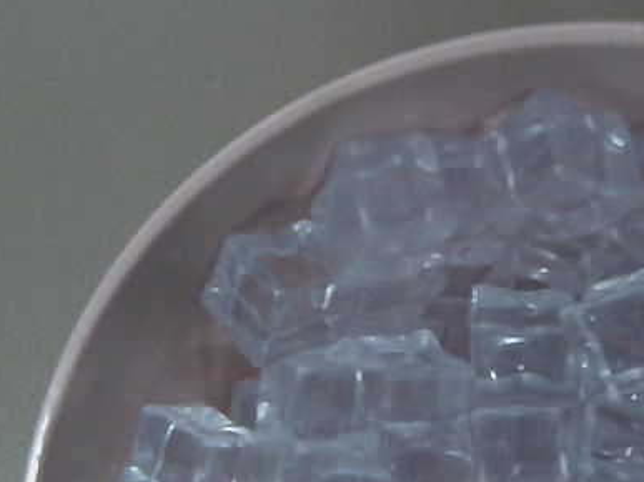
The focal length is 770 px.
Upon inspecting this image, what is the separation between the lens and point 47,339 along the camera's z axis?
26.7cm

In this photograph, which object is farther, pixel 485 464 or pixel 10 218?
pixel 10 218

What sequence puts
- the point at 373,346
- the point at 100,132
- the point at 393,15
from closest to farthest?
the point at 373,346 < the point at 393,15 < the point at 100,132

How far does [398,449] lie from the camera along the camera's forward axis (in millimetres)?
173

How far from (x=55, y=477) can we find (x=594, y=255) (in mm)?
118

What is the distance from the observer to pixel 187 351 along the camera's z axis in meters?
0.17

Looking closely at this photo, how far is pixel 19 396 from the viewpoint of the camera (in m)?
0.27

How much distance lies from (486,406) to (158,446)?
0.233 feet

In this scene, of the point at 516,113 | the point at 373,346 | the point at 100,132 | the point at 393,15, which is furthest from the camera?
the point at 100,132

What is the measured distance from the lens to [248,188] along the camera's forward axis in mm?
156

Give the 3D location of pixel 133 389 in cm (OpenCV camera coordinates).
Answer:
(-3.9, 3.1, 16.7)

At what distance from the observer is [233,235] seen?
0.16 m

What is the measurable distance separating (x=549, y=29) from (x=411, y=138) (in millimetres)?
84

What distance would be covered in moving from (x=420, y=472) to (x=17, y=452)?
160 mm

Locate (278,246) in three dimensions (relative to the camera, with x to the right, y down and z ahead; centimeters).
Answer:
(-0.9, 0.1, 16.2)

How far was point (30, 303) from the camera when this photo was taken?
0.883 feet

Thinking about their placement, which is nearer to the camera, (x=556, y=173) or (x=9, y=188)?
(x=556, y=173)

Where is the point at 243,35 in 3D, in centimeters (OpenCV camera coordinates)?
(-2.4, -6.4, 24.0)

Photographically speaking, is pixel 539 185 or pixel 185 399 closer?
pixel 539 185

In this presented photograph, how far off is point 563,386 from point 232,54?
0.14 meters

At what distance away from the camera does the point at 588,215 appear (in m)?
0.15

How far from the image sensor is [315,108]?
148 mm
